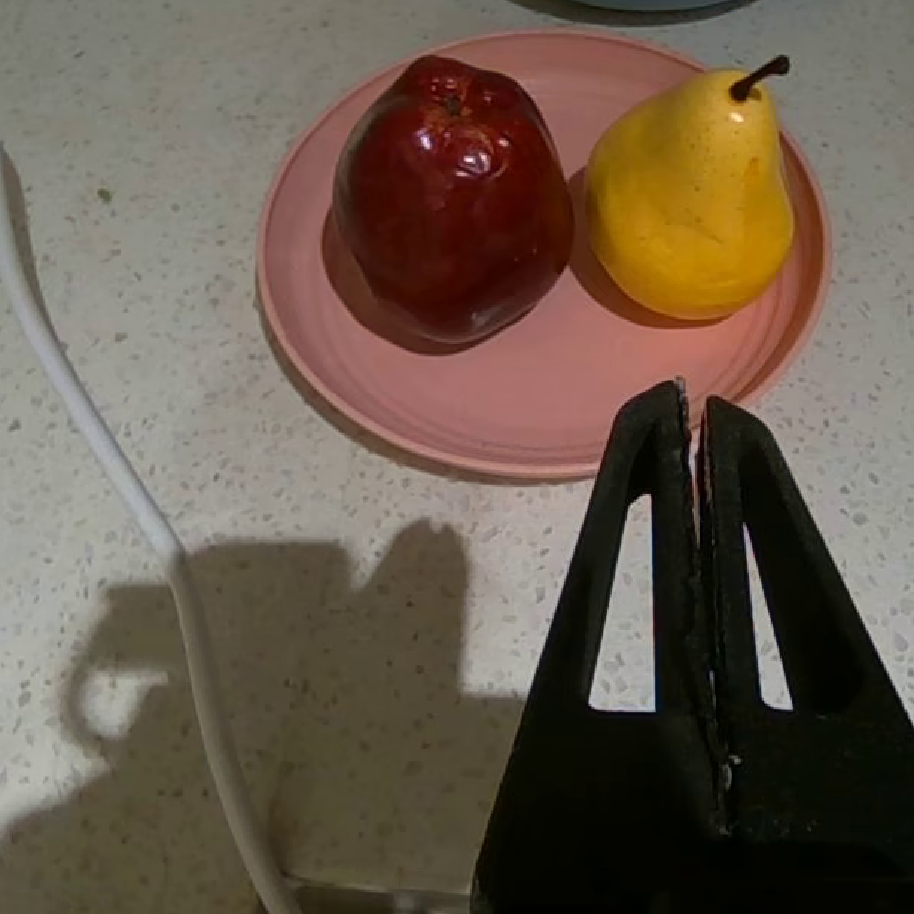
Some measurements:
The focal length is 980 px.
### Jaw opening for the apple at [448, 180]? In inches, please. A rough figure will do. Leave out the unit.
3

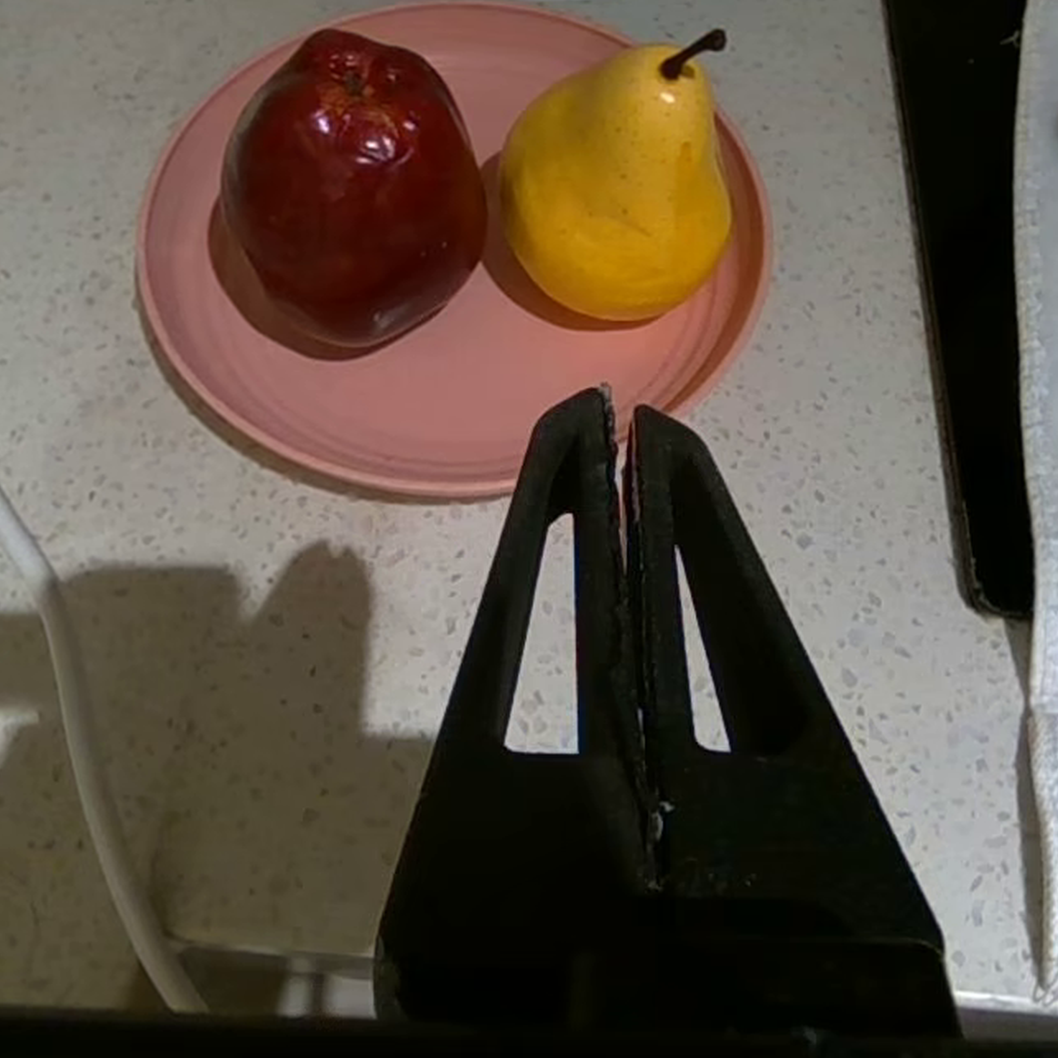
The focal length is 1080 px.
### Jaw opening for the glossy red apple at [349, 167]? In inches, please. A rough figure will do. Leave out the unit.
3

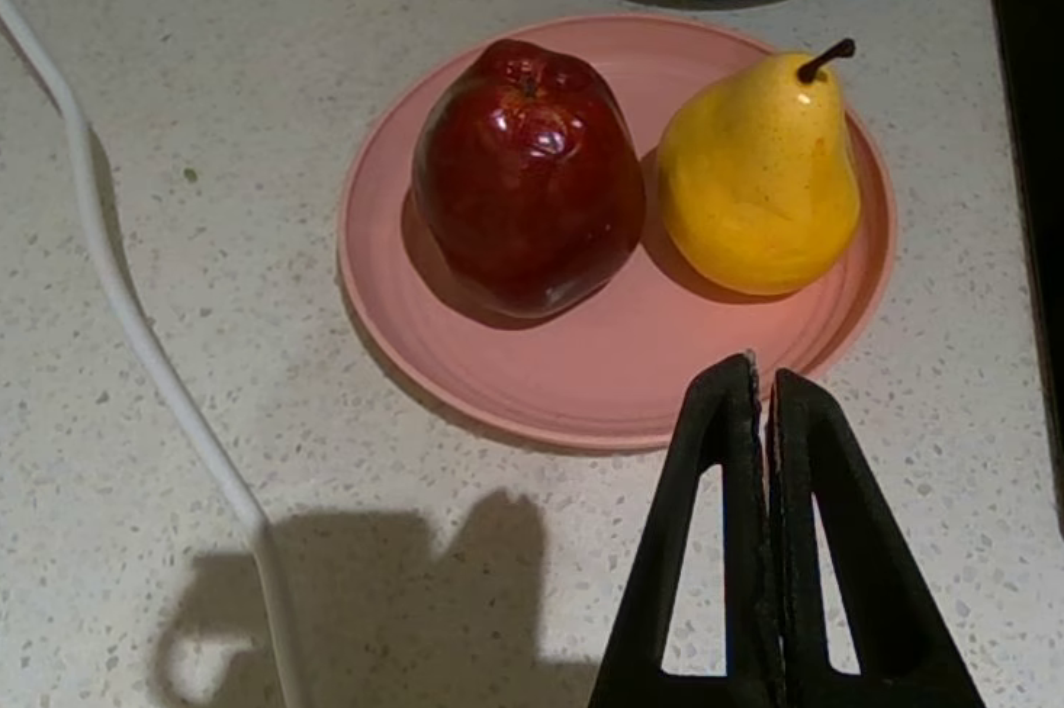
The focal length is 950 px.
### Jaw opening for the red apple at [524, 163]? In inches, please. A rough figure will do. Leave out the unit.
3

